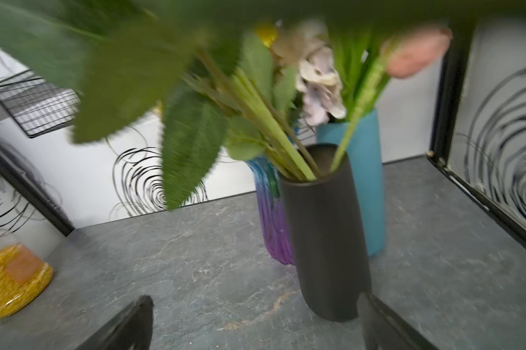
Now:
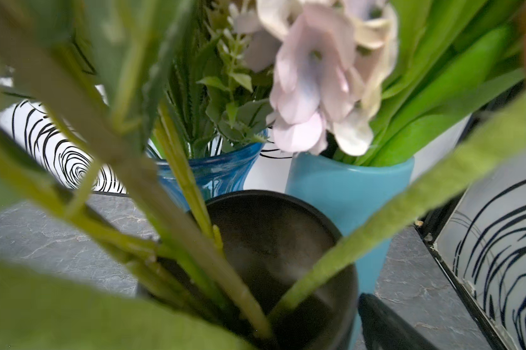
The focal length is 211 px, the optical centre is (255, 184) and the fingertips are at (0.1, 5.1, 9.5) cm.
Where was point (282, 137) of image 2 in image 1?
[310, 120]
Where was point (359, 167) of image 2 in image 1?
[348, 122]
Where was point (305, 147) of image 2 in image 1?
[320, 120]
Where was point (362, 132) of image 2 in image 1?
[341, 108]
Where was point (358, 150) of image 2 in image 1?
[342, 115]
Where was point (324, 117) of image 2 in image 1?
[324, 108]
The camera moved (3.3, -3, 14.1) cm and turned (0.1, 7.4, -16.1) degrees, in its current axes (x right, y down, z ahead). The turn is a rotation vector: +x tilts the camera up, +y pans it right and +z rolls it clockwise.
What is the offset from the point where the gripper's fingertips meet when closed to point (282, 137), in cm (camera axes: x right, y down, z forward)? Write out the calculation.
In image 1: (310, 120)
Lens distortion: small, but non-square pixels can throw off triangulation
Depth by eye ≈ 8.8 cm
Right of the camera ≈ 1.1 cm
Down from the camera ≈ -1.8 cm
From the fingertips = (right, down, depth) - fingertips = (1.1, -1.8, 8.8) - (0.1, 5.1, 9.5) = (1.0, -6.9, -0.7) cm
Between the fingers? no
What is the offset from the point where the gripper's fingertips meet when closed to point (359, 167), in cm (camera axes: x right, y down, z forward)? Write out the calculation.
In image 1: (348, 122)
Lens distortion: small, but non-square pixels can throw off triangulation
Depth by eye ≈ 11.4 cm
Right of the camera = (x - centre x) * depth / focal length = (359 - 255) * 11.4 / 211 = 5.6 cm
Down from the camera = (y - centre y) * depth / focal length = (167 - 184) * 11.4 / 211 = -0.9 cm
From the fingertips = (right, down, depth) - fingertips = (5.6, -0.9, 11.4) - (0.1, 5.1, 9.5) = (5.5, -6.0, 1.9) cm
Between the fingers? no
